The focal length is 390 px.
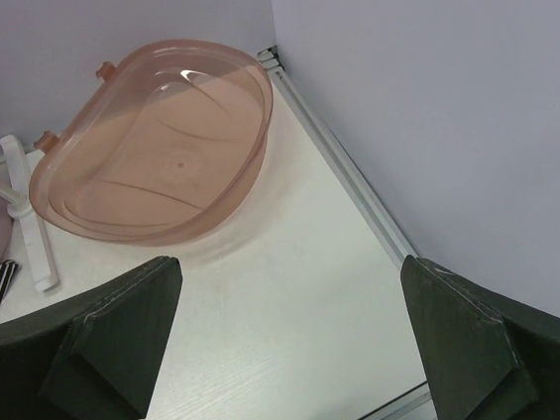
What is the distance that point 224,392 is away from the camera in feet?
1.777

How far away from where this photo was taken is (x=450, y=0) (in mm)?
355

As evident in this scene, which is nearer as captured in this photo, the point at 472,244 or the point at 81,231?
the point at 472,244

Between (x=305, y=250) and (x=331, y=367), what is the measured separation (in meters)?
0.180

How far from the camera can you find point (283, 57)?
2.894ft

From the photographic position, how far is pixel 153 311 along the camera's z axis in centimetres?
11.9

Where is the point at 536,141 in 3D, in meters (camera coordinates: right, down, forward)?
(0.225, -0.060, 0.331)

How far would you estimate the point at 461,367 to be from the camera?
0.094m

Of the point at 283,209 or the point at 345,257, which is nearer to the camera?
the point at 345,257

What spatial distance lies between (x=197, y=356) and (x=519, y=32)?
542 millimetres

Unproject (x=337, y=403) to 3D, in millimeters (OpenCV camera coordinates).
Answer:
(77, 259, 520)

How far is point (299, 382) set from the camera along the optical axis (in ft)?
1.761

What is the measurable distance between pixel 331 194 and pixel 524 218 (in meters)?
0.333

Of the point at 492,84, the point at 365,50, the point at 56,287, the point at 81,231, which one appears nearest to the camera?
the point at 492,84

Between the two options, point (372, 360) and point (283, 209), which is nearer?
point (372, 360)

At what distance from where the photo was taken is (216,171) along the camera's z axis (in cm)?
72.4

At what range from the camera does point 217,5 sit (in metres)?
0.763

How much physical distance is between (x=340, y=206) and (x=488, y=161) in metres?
0.290

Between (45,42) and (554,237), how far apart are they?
809 mm

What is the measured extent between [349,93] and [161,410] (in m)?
0.555

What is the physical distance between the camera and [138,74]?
76.1 centimetres

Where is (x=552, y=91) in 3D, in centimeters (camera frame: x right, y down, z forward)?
(21.6, -9.4, 29.8)

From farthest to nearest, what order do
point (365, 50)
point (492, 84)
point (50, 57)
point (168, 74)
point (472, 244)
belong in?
1. point (168, 74)
2. point (50, 57)
3. point (365, 50)
4. point (472, 244)
5. point (492, 84)
